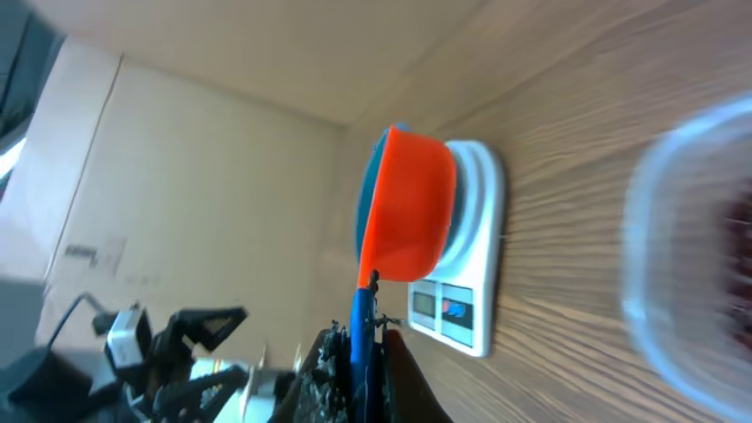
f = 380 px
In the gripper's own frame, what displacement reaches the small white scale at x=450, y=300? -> Right by 0.079 m, down by 0.181 m, forward by 0.253 m
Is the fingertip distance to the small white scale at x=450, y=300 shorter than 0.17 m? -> No
